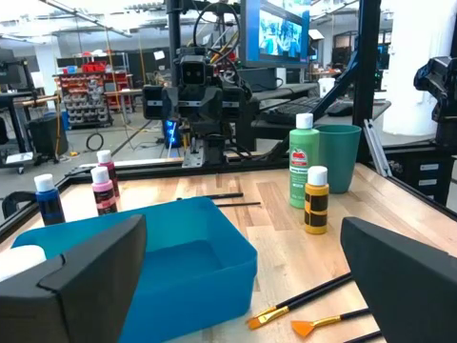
**wrist view, fingers at the teal tray near [194, 250], up or down?
A) up B) down**
B) down

**The teal tray near [194, 250], left or right of the fingertips, and how much?
A) 43 mm to the left B) 43 mm to the right**
A) 43 mm to the left

**With 400 mm more along my pointing direction, would I still be short of the teal tray near [194, 250]?
A) Yes B) No**
B) No

